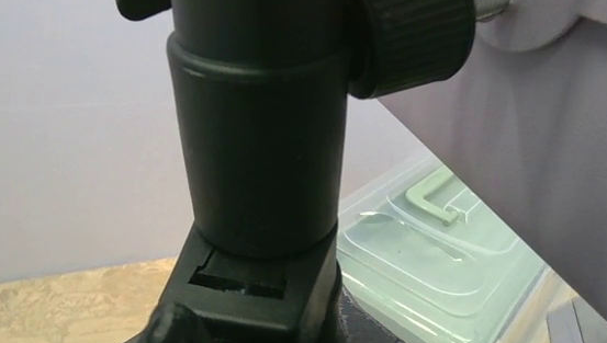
(1) How distant is point <246, 106> from point <426, 243>, in inches?
Solution: The Euclidean distance from point <426, 243> to point <246, 106> measures 14.4 in.
(2) Is point <44, 207> or is point <424, 260> the farther one from the camera?
Solution: Of point <44, 207> and point <424, 260>, the one farther from the camera is point <44, 207>.
(3) How far away does point <145, 29> sit from the point where this was shot, in inches?
Solution: Along the camera's viewing axis, point <145, 29> is 21.2 in out.
(4) Point <459, 236> is further than point <246, 106> by how much, in inches?
Solution: Seen from the camera, point <459, 236> lies further off than point <246, 106> by about 13.8 in.
